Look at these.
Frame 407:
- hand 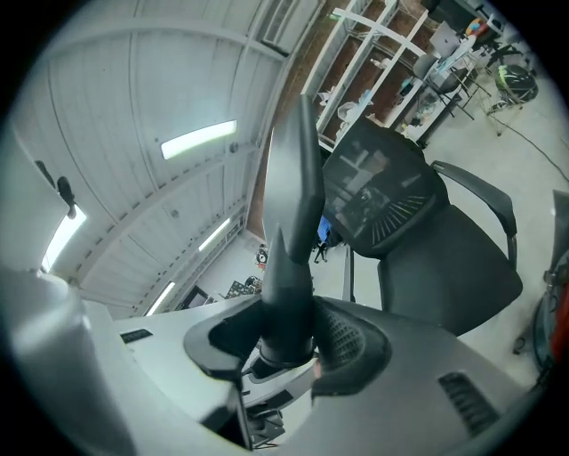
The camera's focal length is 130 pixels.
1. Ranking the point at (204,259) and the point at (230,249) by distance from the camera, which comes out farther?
the point at (230,249)
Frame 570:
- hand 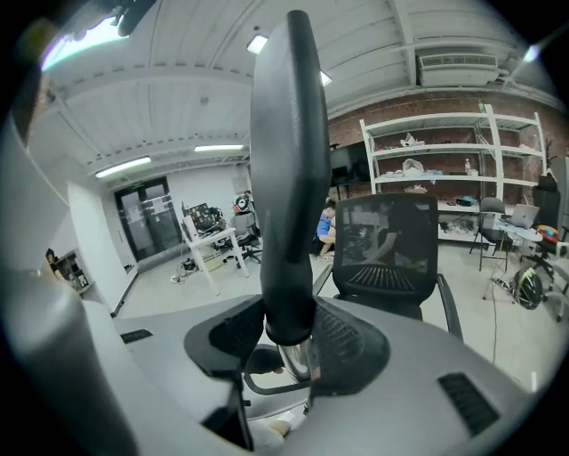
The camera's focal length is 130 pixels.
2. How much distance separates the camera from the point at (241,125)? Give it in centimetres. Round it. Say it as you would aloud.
two hundred eighty-one centimetres
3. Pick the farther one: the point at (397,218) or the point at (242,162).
the point at (242,162)
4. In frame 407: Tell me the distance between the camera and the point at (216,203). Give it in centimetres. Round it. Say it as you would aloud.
three hundred fifty-seven centimetres
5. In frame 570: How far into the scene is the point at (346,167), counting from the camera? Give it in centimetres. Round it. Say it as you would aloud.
two hundred forty-one centimetres
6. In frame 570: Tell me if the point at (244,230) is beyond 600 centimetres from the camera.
no
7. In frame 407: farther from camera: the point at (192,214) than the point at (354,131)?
yes
